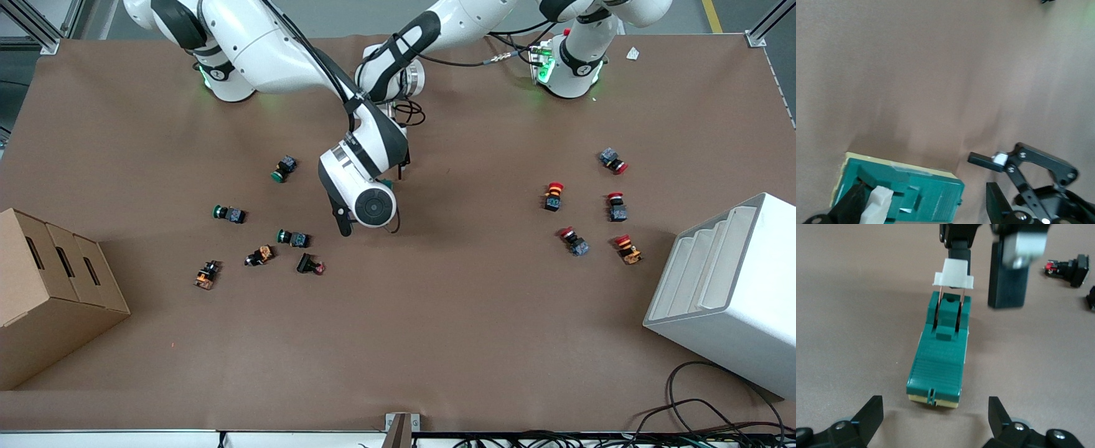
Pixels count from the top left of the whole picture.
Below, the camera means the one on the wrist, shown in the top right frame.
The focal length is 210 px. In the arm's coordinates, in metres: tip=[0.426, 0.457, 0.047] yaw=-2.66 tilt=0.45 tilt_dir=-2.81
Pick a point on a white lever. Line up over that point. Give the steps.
White lever: at (877, 212)
Spot straight below the gripper: (913, 170)
Offset right in the image ≈ -0.041 m
Offset up in the image ≈ 0.002 m
Image right, in the arm's axes = (cos(yaw), sin(yaw)) = (cos(-2.66), sin(-2.66)) = (-0.886, -0.463)
Image up, in the arm's axes = (-sin(yaw), cos(yaw)) = (0.463, -0.886)
Move = offset right × image right + offset up × image up = -0.041 × (-0.886, -0.463) + 0.002 × (0.463, -0.886) = (0.037, 0.017) m
New position = tip + move = (0.426, 0.457) + (0.037, 0.017) = (0.463, 0.474) m
Distance to move = √(0.037² + 0.017²) = 0.041 m
Already lined up (within 0.02 m)? 0.041 ≥ 0.02, so no
